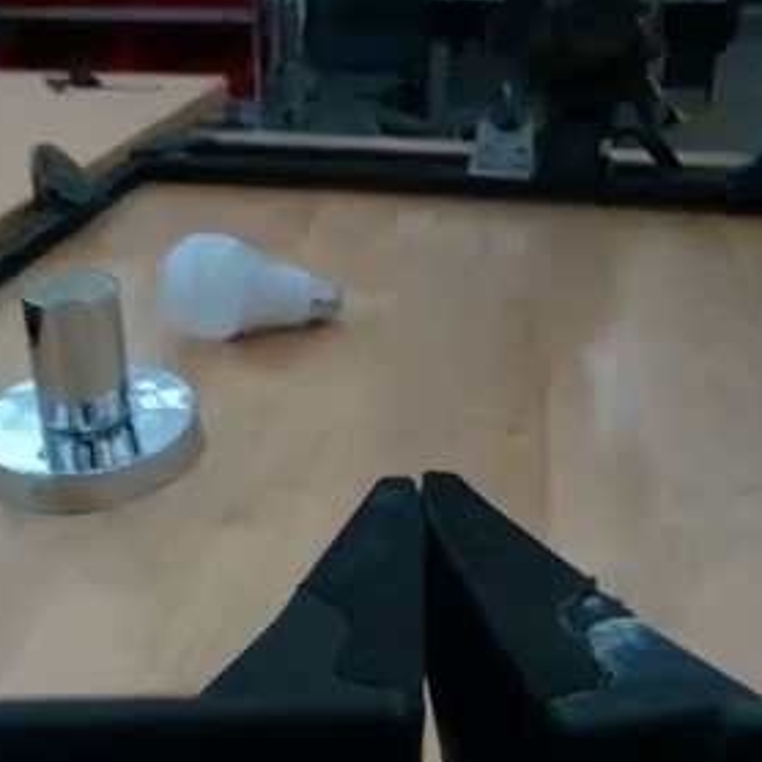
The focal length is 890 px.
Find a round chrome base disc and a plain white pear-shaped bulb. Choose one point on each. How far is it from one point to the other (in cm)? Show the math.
Round chrome base disc: pixel (53, 472), depth ≈ 36.6 cm
Plain white pear-shaped bulb: pixel (237, 294), depth ≈ 47.4 cm
Offset across the image ≈ 10.4 cm
Depth offset = 47.4 - 36.6 = 10.8 cm
Straight-line distance = √(offset across the image² + depth offset²) = √(10.4² + 10.8²) = 15.0 cm
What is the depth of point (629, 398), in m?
0.447
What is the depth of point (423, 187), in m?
0.739
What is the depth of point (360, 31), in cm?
355.4
